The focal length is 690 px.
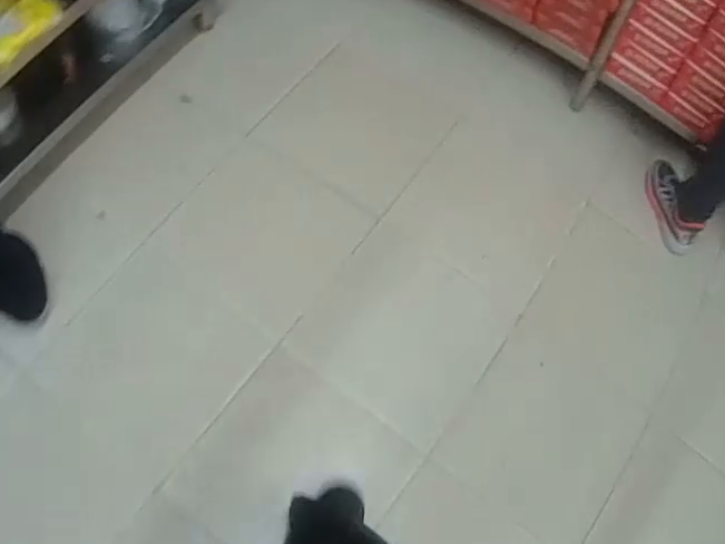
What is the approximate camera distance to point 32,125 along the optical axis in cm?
139.0

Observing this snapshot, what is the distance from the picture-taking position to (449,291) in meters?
1.558

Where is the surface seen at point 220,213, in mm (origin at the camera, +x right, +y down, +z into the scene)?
(-327, -137, 1571)

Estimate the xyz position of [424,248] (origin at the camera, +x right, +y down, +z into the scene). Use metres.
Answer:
(0.144, -0.054, 1.591)

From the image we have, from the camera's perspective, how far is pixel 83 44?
4.862 feet

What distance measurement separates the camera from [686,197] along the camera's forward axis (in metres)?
1.694

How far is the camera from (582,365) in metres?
1.523

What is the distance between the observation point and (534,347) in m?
1.530

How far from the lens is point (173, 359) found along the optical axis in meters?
1.385

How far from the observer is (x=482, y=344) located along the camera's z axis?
1510mm

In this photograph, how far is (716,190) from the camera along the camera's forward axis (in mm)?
1639
